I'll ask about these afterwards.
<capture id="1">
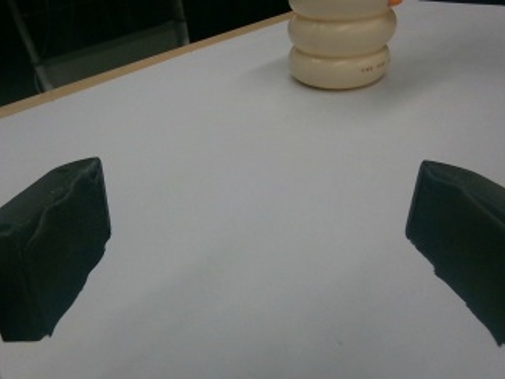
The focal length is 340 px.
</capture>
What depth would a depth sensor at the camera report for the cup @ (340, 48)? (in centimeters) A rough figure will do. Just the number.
32

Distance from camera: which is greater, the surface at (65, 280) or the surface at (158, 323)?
surface at (158, 323)

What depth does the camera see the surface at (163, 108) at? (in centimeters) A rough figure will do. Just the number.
35

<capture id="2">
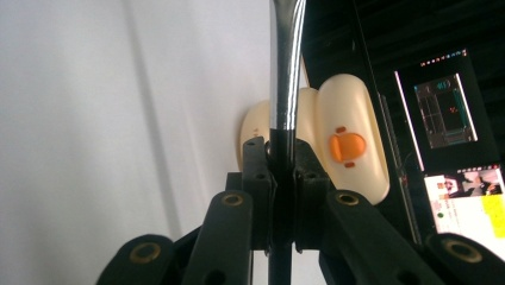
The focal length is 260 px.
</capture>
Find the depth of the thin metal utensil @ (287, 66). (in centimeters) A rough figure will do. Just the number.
8

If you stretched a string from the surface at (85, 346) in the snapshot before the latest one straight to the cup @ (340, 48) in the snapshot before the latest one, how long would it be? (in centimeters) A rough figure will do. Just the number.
31

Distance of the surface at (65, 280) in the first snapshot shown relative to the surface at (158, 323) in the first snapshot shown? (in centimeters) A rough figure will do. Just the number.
10

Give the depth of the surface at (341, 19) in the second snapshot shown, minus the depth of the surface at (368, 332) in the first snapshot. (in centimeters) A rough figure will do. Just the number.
123

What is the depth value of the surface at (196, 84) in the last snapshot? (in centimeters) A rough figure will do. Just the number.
18

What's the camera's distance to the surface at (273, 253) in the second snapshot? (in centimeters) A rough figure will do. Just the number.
9

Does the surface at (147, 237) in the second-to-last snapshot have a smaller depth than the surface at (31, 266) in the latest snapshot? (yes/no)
no

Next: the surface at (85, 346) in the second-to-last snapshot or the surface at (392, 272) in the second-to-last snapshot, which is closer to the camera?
surface at (85, 346) in the second-to-last snapshot

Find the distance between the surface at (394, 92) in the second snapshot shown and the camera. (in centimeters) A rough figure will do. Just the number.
157

